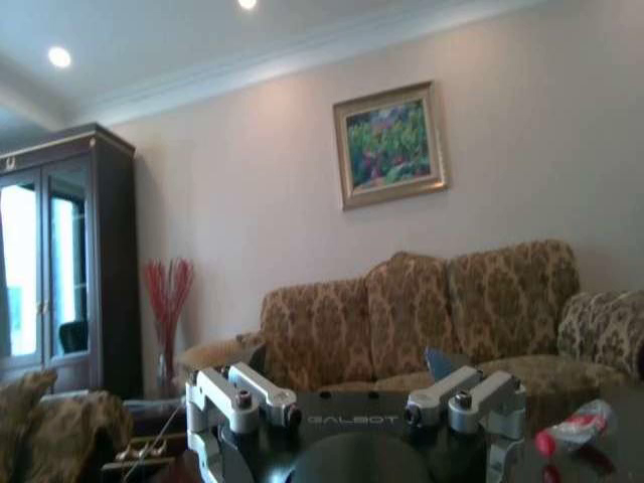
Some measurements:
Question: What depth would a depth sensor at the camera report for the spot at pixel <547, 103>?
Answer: 2.39 m

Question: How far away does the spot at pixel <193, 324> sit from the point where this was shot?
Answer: 2.67 m

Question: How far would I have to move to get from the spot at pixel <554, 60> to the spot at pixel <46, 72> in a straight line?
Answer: 4.01 m

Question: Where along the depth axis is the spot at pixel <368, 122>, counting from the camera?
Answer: 2.59 m

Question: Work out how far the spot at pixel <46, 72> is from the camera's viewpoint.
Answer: 2.68 m

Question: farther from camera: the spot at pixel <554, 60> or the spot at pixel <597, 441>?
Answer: the spot at pixel <554, 60>

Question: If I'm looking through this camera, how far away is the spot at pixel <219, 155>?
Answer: 2.80 m

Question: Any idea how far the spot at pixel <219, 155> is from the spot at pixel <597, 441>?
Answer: 2.73 m

